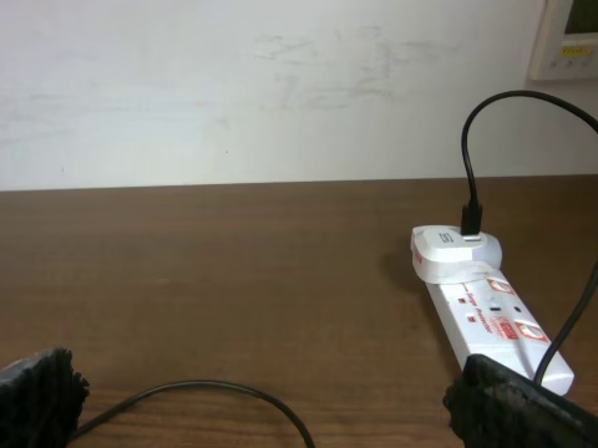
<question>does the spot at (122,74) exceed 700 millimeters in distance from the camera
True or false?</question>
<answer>False</answer>
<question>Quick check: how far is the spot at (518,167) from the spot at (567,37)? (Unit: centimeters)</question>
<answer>18 centimeters</answer>
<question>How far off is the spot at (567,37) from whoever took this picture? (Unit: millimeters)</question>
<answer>546 millimeters</answer>
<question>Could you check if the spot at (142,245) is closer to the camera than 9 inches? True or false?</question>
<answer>False</answer>
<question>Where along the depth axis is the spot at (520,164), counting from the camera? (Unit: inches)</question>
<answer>25 inches</answer>
